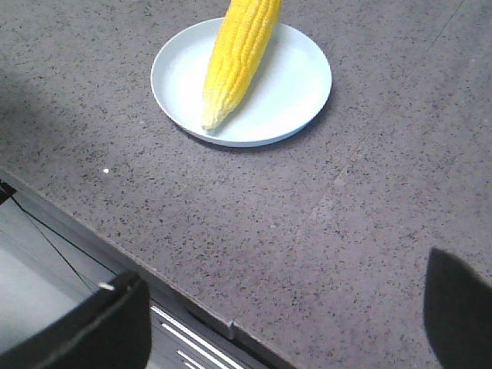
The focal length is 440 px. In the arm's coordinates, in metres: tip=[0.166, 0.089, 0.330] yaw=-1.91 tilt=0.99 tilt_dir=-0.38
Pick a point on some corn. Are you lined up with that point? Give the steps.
Corn: pixel (241, 48)
Spot straight below the gripper: below the image
Offset right in the image: about -0.035 m
Offset up in the image: about 0.313 m
Image right, in the arm's axes = (cos(yaw), sin(yaw)) = (cos(-1.91), sin(-1.91)) = (-0.333, -0.943)
Image up, in the arm's axes = (-sin(yaw), cos(yaw)) = (0.943, -0.333)
Move = offset right * image right + offset up * image up = -0.035 * (-0.333, -0.943) + 0.313 * (0.943, -0.333) = (0.307, -0.071) m
New position = tip + move = (0.166, 0.089) + (0.307, -0.071) = (0.473, 0.018) m
Distance to move = sqrt(0.307^2 + (-0.071)^2) = 0.315 m
Lined up (within 0.02 m)? 0.315 >= 0.02, so no
